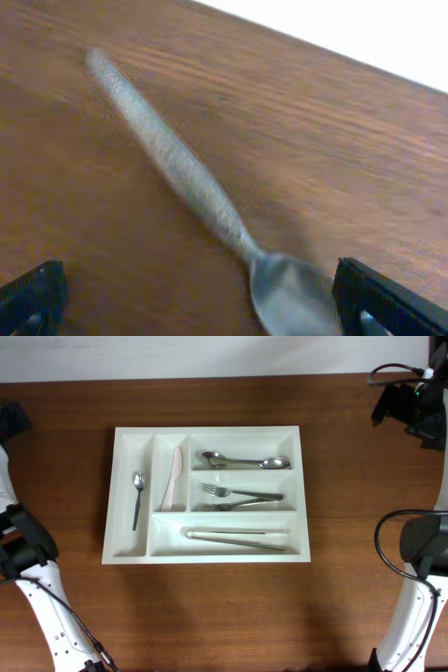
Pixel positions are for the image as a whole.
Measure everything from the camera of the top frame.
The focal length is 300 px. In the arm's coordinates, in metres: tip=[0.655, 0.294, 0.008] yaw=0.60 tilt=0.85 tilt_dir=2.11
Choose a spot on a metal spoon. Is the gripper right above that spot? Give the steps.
Metal spoon: at (182, 177)
Going straight down, the gripper lands at: (197, 277)
Offset right in the image ≈ -0.006 m
Offset up in the image ≈ 0.037 m
Image right, in the arm's axes = (cos(yaw), sin(yaw)) = (cos(0.60), sin(0.60)) = (0.825, 0.565)
Image up, in the arm's axes = (-sin(yaw), cos(yaw)) = (-0.565, 0.825)
Move = offset right × image right + offset up × image up = -0.006 × (0.825, 0.565) + 0.037 × (-0.565, 0.825) = (-0.026, 0.027) m
Target = tip + move = (0.655, 0.294) + (-0.026, 0.027) = (0.629, 0.321) m
Distance to move = √((-0.026)² + 0.027²) = 0.037 m
Lined up (within 0.02 m)? 0.037 ≥ 0.02, so no
